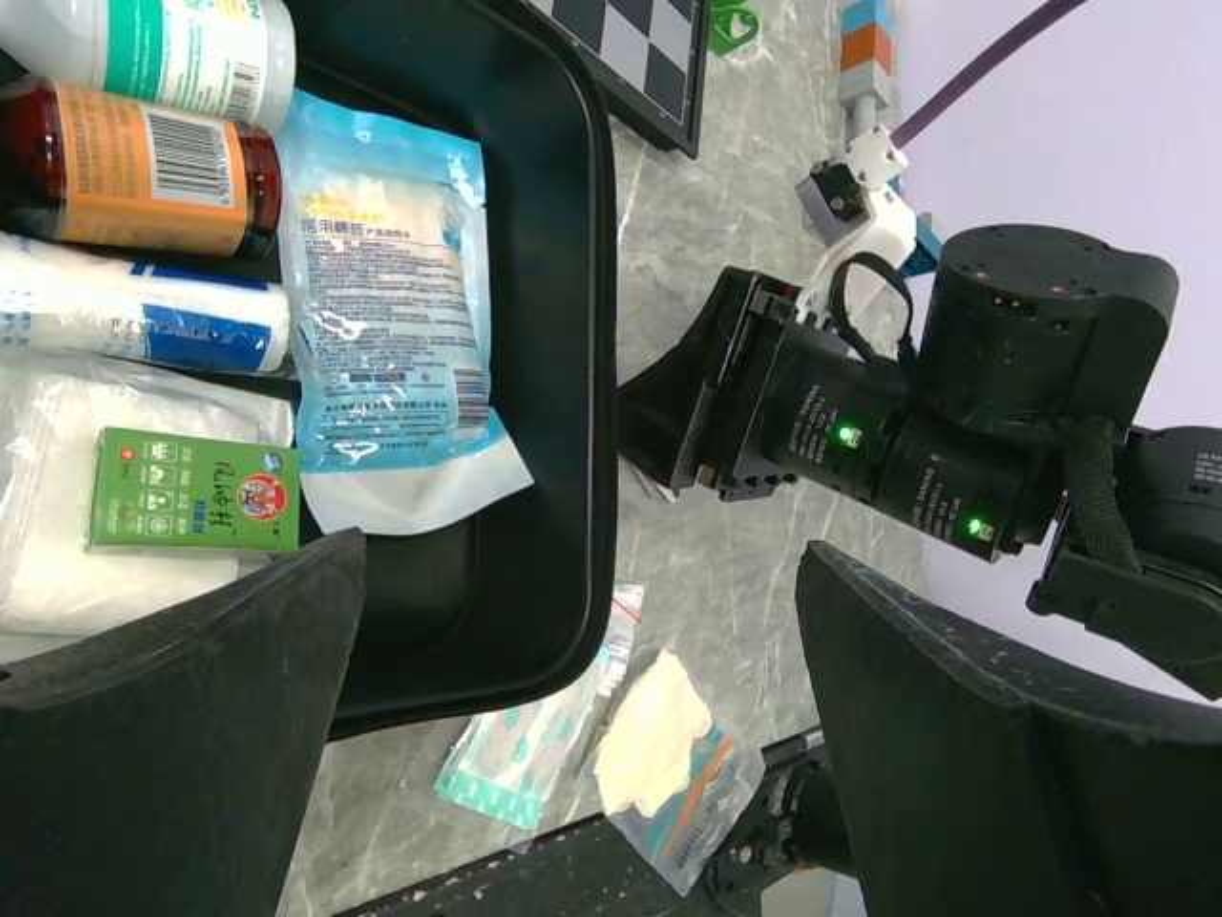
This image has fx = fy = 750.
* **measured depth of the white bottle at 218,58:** 9 inches
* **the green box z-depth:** 9 inches
